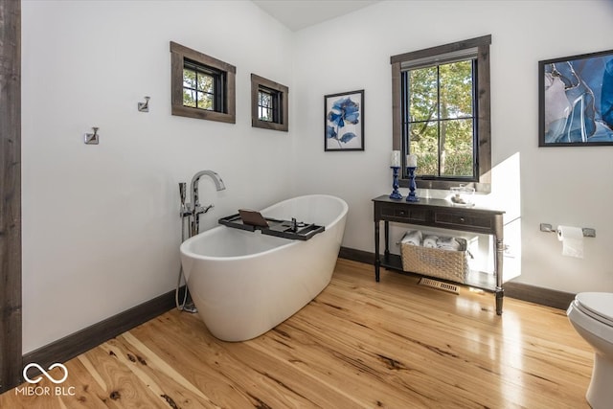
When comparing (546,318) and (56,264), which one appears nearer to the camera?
(56,264)

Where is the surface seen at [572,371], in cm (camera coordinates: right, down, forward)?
(145, 91, 155)

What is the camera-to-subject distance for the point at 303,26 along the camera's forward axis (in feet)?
11.2

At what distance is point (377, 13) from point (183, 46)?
198 centimetres

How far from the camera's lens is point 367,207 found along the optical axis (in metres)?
3.15

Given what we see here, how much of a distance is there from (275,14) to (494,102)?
242 centimetres

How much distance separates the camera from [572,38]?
2.08m

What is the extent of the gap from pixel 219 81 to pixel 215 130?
49 centimetres

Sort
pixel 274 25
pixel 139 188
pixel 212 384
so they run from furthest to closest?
pixel 274 25 > pixel 139 188 > pixel 212 384

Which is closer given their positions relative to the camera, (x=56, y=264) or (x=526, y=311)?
(x=56, y=264)

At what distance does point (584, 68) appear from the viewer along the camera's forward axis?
2039mm

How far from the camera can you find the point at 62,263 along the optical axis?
1658 mm

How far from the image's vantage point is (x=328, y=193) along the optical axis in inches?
134

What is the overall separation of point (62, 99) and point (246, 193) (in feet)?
5.27

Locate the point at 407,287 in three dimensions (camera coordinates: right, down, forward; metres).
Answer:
(0.93, 0.77, 2.62)

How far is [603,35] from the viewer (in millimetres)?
1994

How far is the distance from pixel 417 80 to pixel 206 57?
1.98m

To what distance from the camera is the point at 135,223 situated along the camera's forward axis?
6.59ft

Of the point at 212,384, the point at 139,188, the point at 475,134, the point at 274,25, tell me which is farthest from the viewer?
the point at 274,25

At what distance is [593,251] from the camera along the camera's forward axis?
6.86 ft

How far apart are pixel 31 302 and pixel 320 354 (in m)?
1.63

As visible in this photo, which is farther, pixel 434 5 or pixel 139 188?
pixel 434 5

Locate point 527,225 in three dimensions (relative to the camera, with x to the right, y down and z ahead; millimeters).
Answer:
(1794, 171, 2318)
